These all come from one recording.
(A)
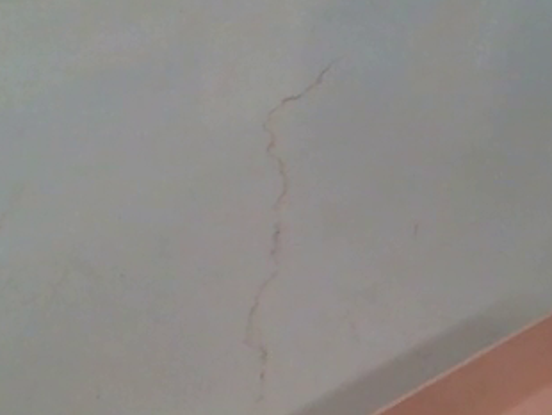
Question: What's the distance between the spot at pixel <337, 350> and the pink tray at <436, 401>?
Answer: 0.059 m

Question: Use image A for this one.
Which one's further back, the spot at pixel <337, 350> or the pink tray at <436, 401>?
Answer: The spot at pixel <337, 350>

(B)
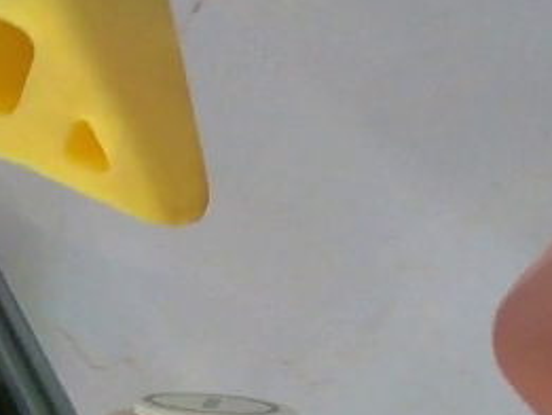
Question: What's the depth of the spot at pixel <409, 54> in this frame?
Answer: 0.364 m

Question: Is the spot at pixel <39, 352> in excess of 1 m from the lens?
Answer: Nope

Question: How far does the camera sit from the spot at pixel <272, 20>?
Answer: 0.420 m

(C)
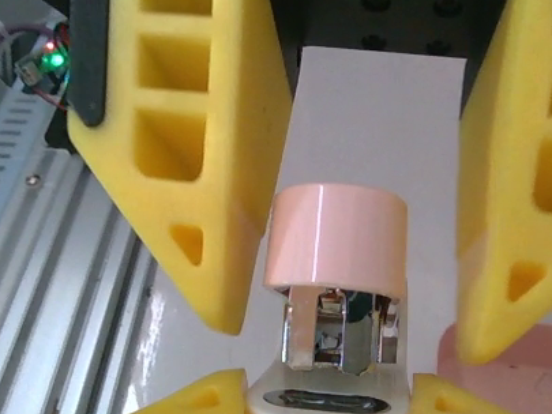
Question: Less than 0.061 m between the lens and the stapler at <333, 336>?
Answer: Nope

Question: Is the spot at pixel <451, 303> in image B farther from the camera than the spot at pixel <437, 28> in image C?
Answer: Yep

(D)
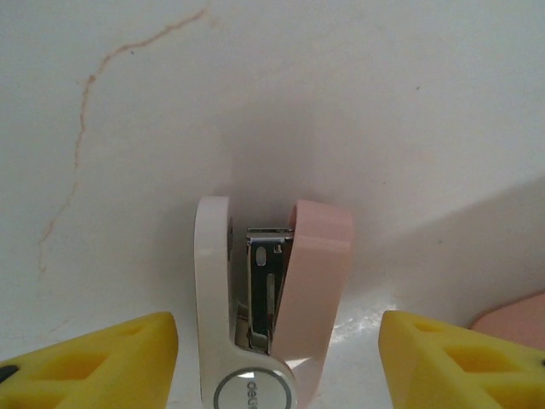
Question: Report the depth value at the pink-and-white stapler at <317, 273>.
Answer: 0.085 m

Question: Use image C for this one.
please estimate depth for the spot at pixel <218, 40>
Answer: 0.077 m

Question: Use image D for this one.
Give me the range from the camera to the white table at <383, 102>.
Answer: 0.102 m

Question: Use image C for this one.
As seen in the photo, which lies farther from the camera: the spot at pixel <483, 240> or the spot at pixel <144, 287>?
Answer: The spot at pixel <144, 287>

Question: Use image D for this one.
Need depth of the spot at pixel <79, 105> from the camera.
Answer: 0.100 m

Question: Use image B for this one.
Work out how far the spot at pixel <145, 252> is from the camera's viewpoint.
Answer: 0.416 m

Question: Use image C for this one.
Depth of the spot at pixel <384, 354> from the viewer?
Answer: 0.085 m

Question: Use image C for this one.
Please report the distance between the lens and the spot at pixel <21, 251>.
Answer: 0.352 m

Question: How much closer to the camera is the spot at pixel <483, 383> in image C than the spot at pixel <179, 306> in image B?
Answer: 0.103 m

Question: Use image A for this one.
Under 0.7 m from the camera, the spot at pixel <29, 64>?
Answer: Yep

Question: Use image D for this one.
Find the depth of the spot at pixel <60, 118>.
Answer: 0.101 m

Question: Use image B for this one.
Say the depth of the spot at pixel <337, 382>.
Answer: 0.327 m

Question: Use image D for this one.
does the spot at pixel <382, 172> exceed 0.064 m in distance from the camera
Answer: Yep

